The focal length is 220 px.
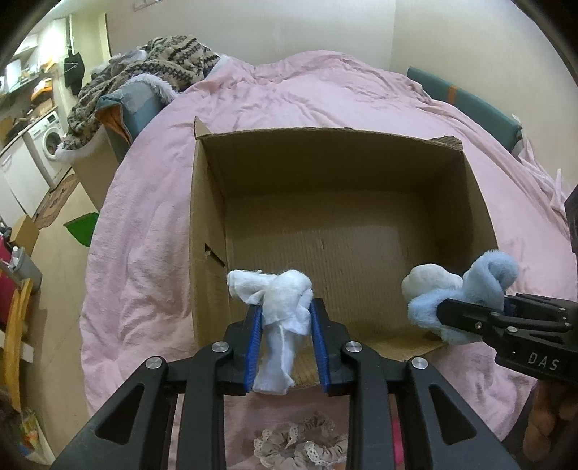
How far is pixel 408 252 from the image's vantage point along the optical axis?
0.813 ft

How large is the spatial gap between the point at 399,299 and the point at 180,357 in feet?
0.800

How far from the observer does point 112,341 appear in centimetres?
20.2

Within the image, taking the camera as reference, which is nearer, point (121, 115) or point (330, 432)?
point (330, 432)

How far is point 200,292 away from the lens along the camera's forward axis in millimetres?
132

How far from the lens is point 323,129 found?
16.2 centimetres

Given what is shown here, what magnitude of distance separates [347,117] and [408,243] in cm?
50.2

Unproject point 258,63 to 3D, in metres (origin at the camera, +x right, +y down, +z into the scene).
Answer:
(-0.192, -1.248, 1.143)

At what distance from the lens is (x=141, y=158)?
1.072 ft

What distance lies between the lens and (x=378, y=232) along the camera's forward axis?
0.830 feet

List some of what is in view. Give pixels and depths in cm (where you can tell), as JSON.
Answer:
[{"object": "beige lace scrunchie", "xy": [300, 445]}, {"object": "plush", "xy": [459, 297], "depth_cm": 12.1}, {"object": "white soft cloth toy", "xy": [282, 300], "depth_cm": 10.5}, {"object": "pink duvet", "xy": [152, 253], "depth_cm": 25.4}]

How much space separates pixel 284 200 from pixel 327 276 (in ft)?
0.326

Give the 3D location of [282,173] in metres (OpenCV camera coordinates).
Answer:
(-0.004, -0.073, 0.217)

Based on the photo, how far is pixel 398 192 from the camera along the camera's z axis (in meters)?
0.272

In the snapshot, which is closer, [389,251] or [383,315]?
[383,315]

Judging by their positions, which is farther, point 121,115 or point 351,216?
point 121,115

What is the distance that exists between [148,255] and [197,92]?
1.967ft

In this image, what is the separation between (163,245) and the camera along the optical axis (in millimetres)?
263
